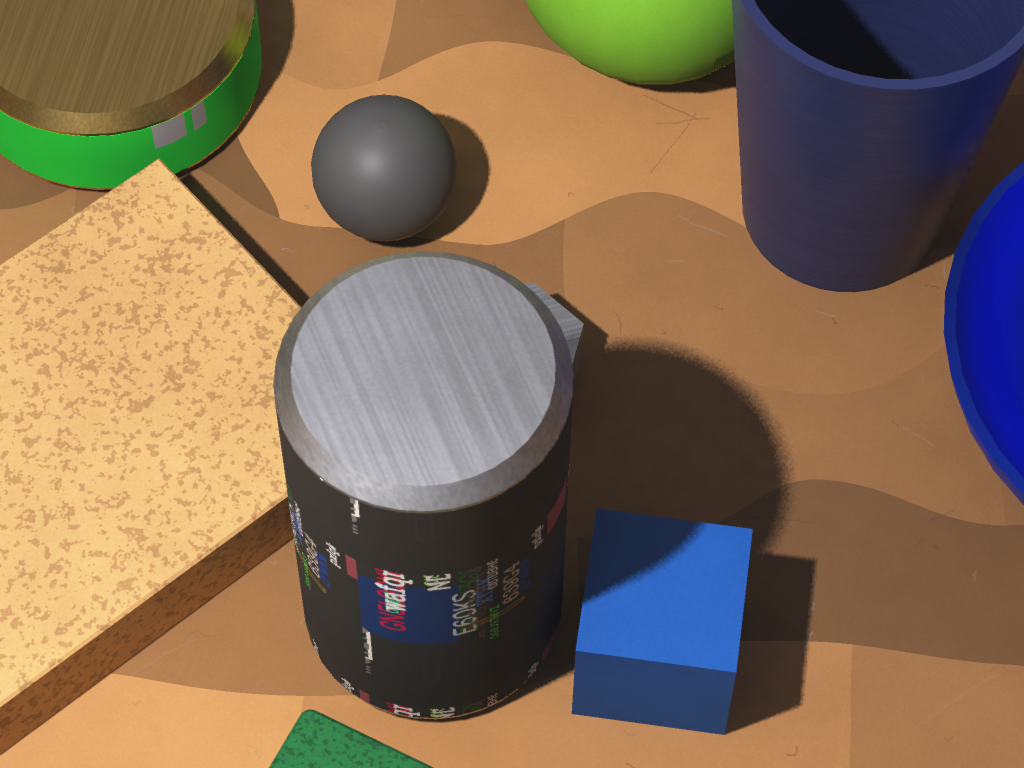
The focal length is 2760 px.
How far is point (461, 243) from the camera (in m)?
0.765
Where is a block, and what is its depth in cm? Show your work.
Position in the image: (661, 621)
Edges: (647, 723), (674, 519)
Size in the image = sqrt((674 - 647)^2 + (723 - 519)^2) = 206 px
Actual size: about 5.3 cm
Distance from the camera = focal length * actual size / size in the image = 2760 * 5.3 / 206 = 71.0 cm
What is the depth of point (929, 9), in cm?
73.4
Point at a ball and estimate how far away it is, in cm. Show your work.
Position in the image: (384, 168)
Edges: (384, 95), (384, 241)
Size in the image = 241 - 95 = 146 px
Actual size: about 3.9 cm
Distance from the camera = focal length * actual size / size in the image = 2760 * 3.9 / 146 = 73.7 cm
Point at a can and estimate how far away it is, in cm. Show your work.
Position in the image: (427, 479)
Edges: (285, 477), (567, 492)
Size in the image = sqrt((567 - 285)^2 + (492 - 477)^2) = 282 px
Actual size: about 6.4 cm
Distance from the camera = focal length * actual size / size in the image = 2760 * 6.4 / 282 = 62.6 cm
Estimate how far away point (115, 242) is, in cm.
73.5
